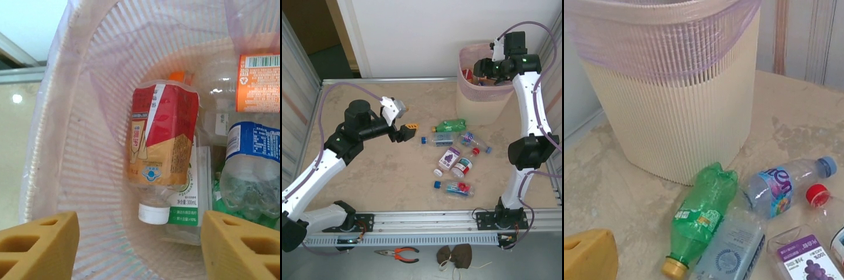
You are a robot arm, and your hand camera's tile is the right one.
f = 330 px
Input: How far the fingers are from the green bottle near x=701, y=211? (Unit: cm) Return JSON.
Output: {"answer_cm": 34.0}
Input: What is the forward (approach-axis) distance from the jaw tips to the blue-capped bottle near x=783, y=185? (Unit: cm) Return JSON.
Output: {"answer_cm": 28.9}
Input: Is the blue-capped bottle near x=783, y=185 rightward of where the gripper currently is? Return JSON.
Output: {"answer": true}
